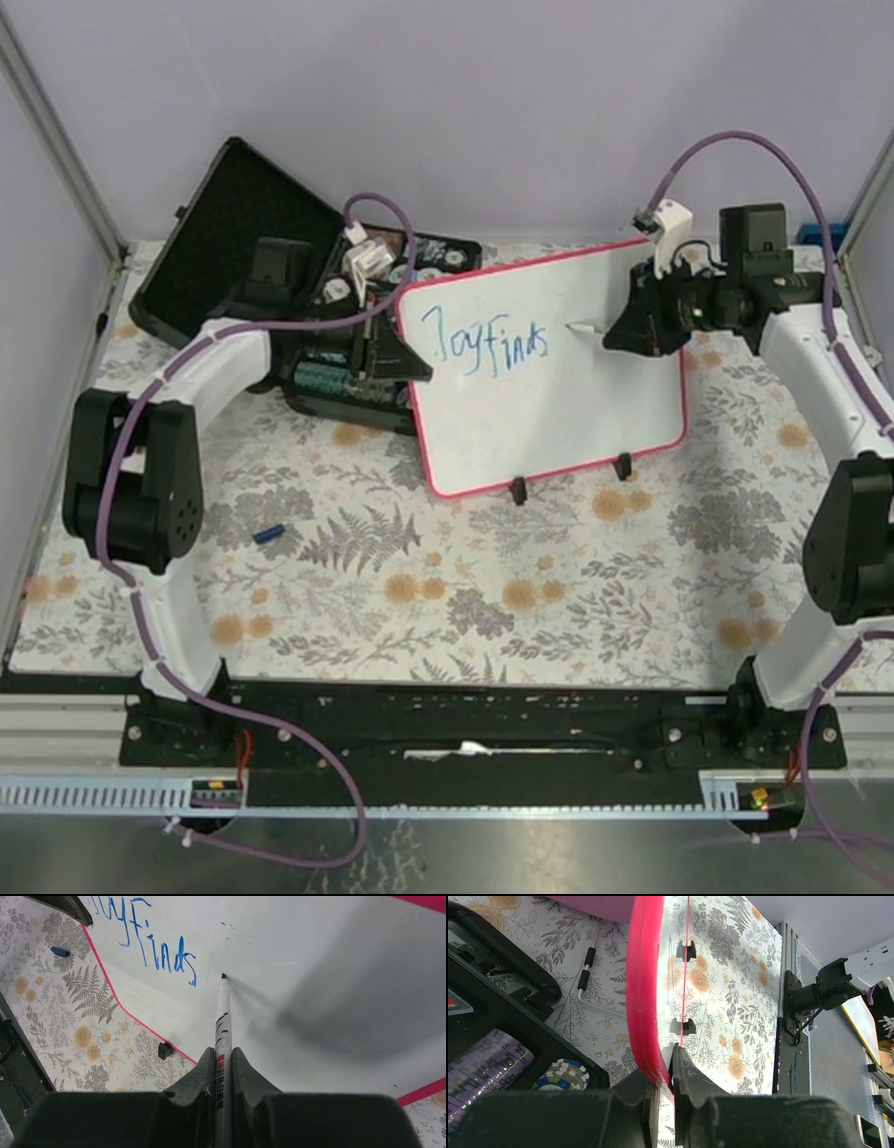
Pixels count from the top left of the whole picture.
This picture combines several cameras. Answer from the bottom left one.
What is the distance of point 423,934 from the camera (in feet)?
0.285

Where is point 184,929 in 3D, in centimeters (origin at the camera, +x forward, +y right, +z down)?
(16.6, -3.0, -7.0)

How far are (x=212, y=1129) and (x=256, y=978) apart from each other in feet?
0.336

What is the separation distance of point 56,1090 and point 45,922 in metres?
0.360

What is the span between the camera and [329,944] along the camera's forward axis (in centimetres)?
11.2

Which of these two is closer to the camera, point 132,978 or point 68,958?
point 132,978

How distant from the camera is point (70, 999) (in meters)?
0.450

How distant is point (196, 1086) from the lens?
83 mm

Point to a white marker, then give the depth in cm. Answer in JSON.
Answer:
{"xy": [221, 1028], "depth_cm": 13.9}

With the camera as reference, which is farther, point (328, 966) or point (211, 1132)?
point (328, 966)

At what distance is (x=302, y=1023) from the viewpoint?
0.518ft

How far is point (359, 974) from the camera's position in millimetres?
113

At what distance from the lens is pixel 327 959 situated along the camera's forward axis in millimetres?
118

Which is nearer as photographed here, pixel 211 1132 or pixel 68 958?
pixel 211 1132

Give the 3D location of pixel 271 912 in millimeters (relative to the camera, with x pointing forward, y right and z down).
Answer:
(119, 25, -59)

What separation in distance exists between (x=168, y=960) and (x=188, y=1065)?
20.1cm

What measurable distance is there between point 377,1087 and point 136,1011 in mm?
316

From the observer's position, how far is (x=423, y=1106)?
0.271m
